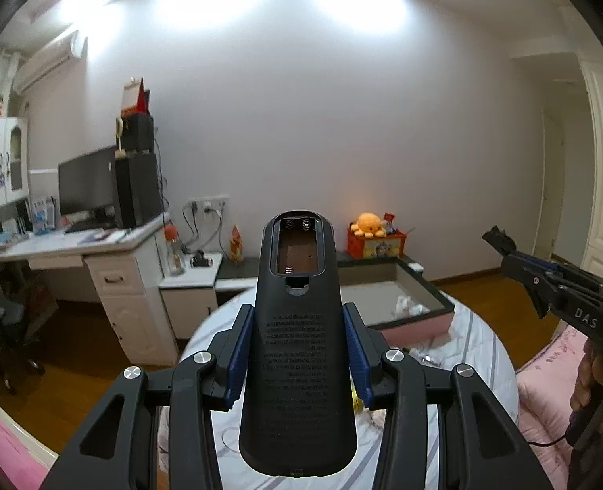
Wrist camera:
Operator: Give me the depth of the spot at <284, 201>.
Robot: Depth: 1.41 meters.
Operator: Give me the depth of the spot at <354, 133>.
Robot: Depth: 1.35 meters.
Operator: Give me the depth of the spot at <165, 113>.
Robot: Depth: 1.11 meters.
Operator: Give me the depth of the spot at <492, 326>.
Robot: Depth: 1.25 meters.
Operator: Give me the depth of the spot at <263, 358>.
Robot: Depth: 0.09 meters.
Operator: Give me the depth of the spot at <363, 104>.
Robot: Depth: 1.30 meters.
